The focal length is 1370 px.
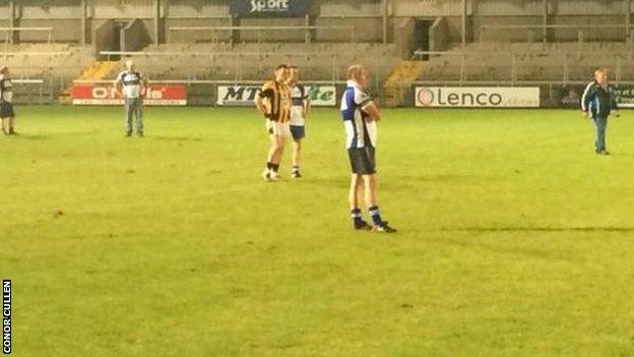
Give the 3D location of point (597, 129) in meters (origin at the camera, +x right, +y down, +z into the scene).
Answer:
(6.44, -1.12, 31.39)

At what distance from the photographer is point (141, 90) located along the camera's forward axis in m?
38.9

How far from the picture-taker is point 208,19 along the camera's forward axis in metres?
72.7

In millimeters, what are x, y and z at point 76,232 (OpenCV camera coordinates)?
(-3064, 687, 17469)

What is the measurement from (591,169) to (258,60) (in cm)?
4154

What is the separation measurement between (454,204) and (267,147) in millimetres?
13617

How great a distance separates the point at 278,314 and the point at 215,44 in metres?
60.4

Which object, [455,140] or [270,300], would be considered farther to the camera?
[455,140]

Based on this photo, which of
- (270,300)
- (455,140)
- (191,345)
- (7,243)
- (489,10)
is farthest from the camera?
(489,10)

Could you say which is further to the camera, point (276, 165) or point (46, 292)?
point (276, 165)

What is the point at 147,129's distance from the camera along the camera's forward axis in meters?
42.9

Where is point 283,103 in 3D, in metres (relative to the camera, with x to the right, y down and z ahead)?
(-0.62, -1.41, 25.62)

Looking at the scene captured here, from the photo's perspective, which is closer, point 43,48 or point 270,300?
point 270,300

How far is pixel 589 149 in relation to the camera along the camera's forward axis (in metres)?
32.8

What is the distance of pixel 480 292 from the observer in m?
12.9

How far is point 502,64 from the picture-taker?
63.9m

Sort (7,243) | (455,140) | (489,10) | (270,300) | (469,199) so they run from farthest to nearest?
(489,10), (455,140), (469,199), (7,243), (270,300)

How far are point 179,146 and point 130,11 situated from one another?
4047cm

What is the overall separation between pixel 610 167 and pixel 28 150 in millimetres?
14450

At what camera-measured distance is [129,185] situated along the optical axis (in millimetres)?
24156

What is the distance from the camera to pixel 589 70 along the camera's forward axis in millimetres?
61250

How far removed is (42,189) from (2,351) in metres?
13.6

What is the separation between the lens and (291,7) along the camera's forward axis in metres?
70.3
